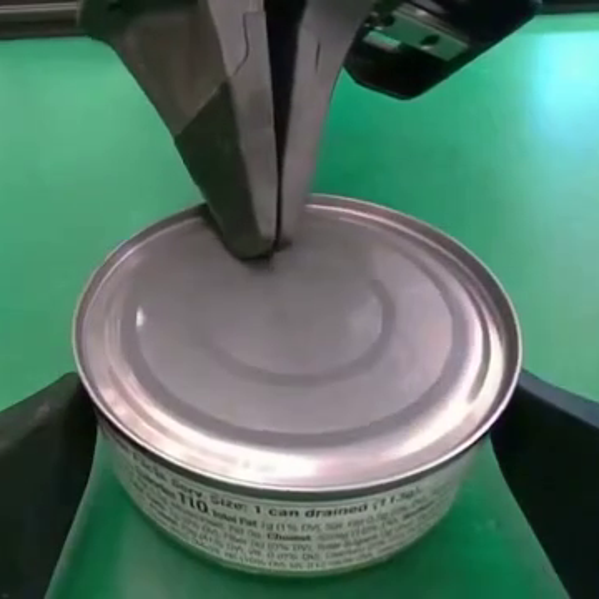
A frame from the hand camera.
how about the tin seen at (305, 348), up or down from the tool axis in the gripper cam?
Answer: Up
